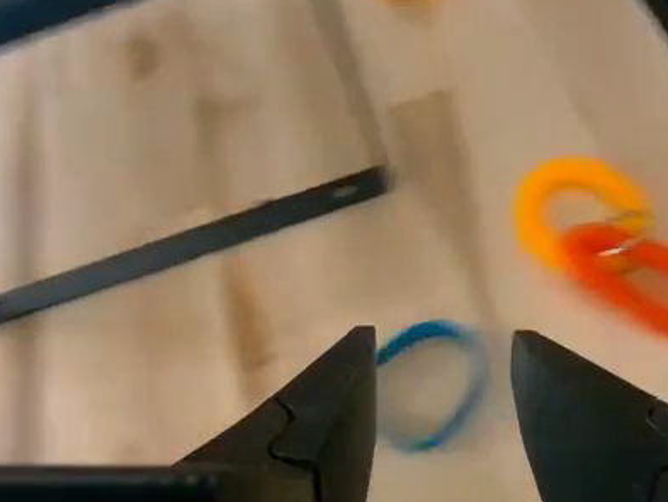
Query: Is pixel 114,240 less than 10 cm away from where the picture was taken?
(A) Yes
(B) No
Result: (B) No
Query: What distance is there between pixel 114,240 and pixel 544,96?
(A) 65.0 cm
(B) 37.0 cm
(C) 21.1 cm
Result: (C) 21.1 cm
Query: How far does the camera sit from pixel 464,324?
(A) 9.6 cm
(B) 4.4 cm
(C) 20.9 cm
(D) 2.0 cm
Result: (C) 20.9 cm
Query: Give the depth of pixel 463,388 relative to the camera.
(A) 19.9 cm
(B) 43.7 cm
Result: (A) 19.9 cm
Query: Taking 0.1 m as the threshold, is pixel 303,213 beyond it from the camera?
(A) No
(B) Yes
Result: (B) Yes
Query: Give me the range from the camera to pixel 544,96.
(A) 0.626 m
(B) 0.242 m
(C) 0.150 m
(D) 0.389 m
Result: (B) 0.242 m
